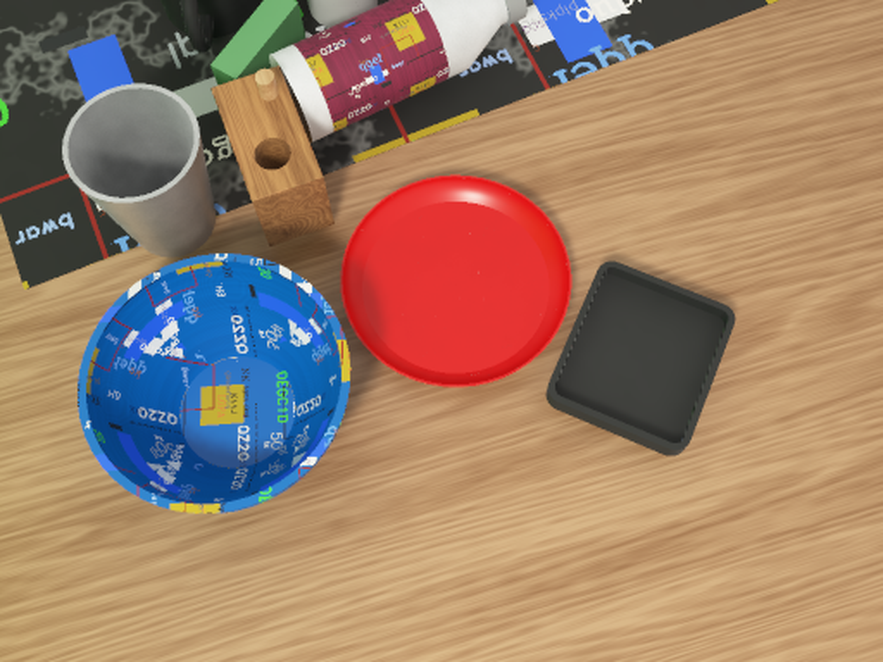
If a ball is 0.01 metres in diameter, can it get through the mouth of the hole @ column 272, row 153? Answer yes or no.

yes

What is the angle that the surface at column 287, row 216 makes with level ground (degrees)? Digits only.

90

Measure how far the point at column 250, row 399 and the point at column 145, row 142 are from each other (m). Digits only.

0.17

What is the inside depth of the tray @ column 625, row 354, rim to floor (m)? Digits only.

0.01

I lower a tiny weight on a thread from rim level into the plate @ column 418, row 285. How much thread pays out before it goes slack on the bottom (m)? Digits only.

0.01

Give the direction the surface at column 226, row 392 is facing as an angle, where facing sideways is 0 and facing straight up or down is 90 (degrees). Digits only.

90

